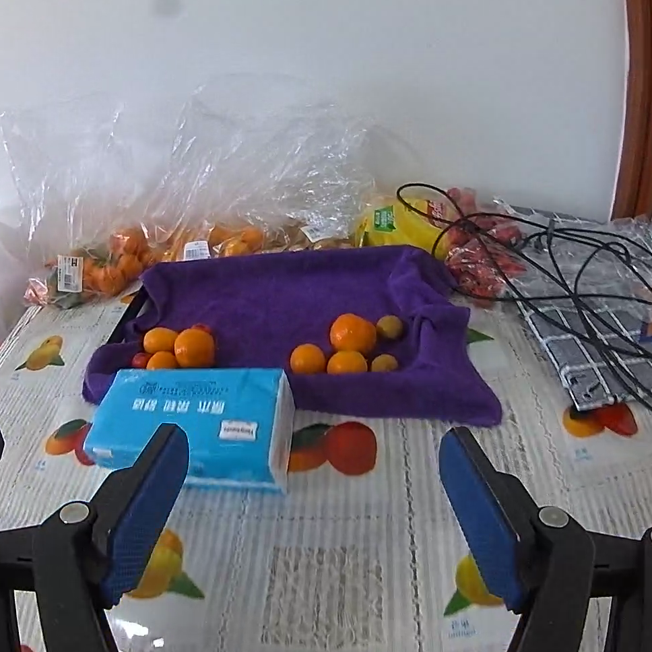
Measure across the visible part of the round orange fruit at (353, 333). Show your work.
Actual size ≈ 4.3 cm
Edge pixels: (330, 330), (376, 336)
Size in the image = √((376 - 330)² + (336 - 330)²) = 46 px
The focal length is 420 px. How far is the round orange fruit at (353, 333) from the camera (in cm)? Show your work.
Depth = focal length · actual size / size in the image = 420 · 4.3 / 46 = 39.3 cm
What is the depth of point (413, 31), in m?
0.434
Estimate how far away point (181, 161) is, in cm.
46.9
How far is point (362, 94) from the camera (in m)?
0.494
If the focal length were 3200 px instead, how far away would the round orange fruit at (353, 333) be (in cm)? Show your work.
Depth = focal length · actual size / size in the image = 3200 · 4.3 / 46 = 299.1 cm
